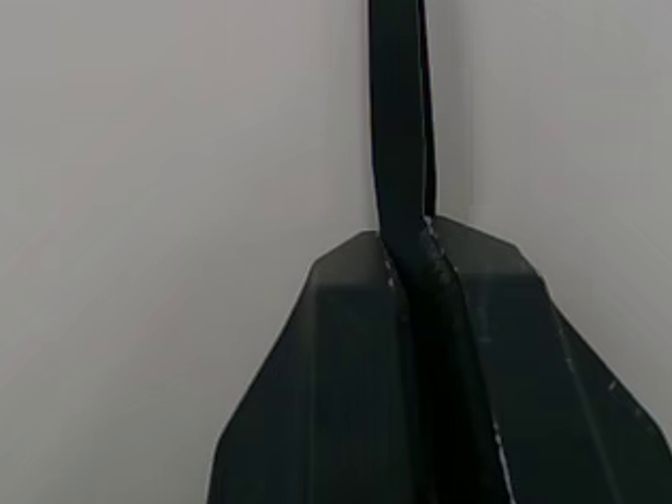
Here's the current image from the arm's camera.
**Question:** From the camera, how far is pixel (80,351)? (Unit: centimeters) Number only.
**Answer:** 10.4

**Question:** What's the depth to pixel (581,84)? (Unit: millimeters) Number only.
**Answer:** 123

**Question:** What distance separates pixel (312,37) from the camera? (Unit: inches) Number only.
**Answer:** 5.0

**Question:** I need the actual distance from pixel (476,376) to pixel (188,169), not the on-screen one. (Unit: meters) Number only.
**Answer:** 0.062

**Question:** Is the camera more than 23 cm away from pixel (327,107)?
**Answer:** nope

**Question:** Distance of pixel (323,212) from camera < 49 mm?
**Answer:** nope

